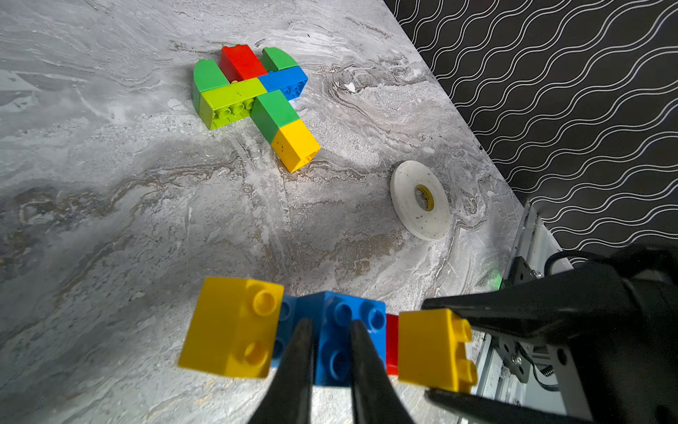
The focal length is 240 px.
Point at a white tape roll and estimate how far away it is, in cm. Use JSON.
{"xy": [427, 223], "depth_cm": 34.8}
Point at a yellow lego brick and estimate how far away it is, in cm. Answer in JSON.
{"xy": [234, 323], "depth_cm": 9.0}
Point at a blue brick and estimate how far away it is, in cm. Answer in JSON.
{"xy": [333, 310], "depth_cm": 9.6}
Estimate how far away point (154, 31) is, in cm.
24.6
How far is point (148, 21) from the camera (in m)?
0.246
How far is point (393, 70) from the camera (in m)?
0.473
